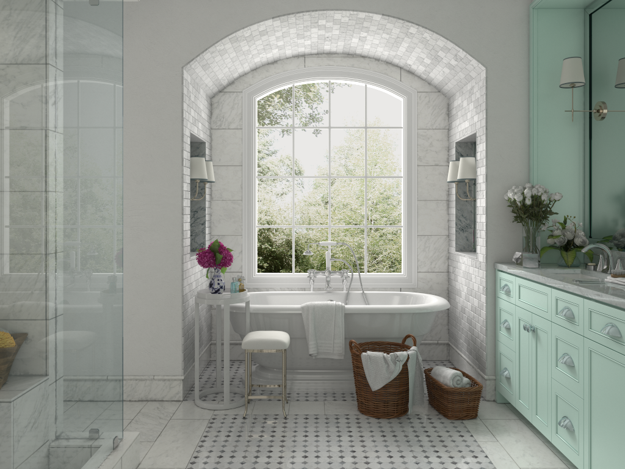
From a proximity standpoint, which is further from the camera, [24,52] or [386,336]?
[386,336]

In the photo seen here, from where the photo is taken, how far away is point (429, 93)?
5668 mm

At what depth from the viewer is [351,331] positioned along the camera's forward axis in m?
4.64

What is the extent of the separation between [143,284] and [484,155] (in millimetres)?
3018

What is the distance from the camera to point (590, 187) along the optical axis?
4321 mm

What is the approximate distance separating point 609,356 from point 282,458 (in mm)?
2000

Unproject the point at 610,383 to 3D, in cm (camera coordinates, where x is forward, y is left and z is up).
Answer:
(274, -151, -87)

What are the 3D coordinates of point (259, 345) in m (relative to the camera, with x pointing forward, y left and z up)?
(4.07, 0.40, -1.01)

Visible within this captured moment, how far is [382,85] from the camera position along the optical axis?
566 centimetres

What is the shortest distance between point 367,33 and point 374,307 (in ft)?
8.11

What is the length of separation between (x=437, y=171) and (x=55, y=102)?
4.08m

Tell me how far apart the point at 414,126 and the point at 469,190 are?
35.0 inches

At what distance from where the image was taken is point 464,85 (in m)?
5.07

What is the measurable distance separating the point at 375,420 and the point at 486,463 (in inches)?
36.3

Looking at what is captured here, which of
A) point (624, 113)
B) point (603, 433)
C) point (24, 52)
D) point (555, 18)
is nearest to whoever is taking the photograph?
point (24, 52)

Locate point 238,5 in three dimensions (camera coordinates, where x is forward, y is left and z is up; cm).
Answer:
(446, 61, 170)

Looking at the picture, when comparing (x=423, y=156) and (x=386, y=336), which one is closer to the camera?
(x=386, y=336)

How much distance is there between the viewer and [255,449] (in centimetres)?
355

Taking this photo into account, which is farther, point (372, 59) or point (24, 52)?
point (372, 59)

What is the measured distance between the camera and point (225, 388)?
426 cm

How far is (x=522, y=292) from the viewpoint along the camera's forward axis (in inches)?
153

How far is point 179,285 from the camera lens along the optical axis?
14.6 ft

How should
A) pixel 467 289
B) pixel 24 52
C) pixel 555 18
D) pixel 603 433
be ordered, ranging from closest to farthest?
pixel 24 52 < pixel 603 433 < pixel 555 18 < pixel 467 289
